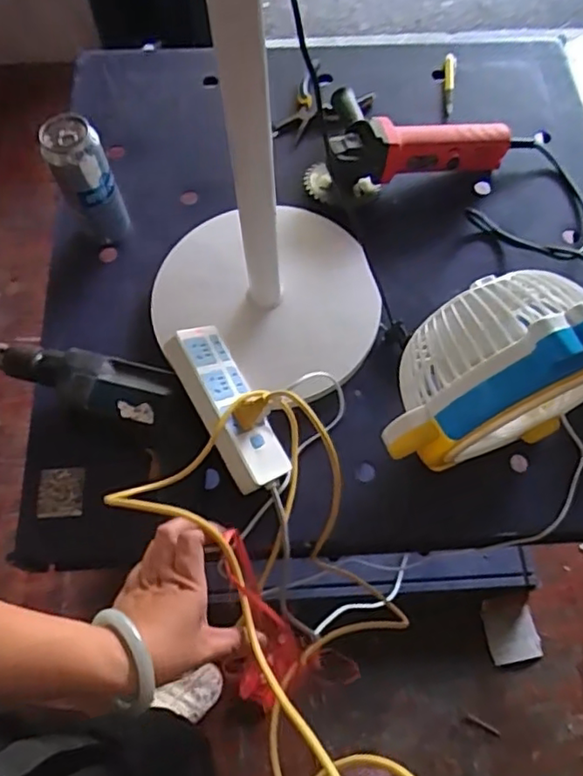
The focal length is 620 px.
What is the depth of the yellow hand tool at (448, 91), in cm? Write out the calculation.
Edge pixels: (449, 53), (447, 121)
Actual size parallel to the image plane: about 10.2 cm
Size in pixels = sqrt((449 - 447)^2 + (121 - 53)^2) = 68 px
Depth = focal length * actual size / size in pixels = 620 * 10.2 / 68 = 93.0 cm
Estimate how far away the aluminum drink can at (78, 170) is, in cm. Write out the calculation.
Edge pixels: (54, 116), (120, 242)
Actual size parallel to the image plane: about 17.1 cm
Size in pixels = sqrt((120 - 54)^2 + (242 - 116)^2) = 142 px
Depth = focal length * actual size / size in pixels = 620 * 17.1 / 142 = 74.7 cm
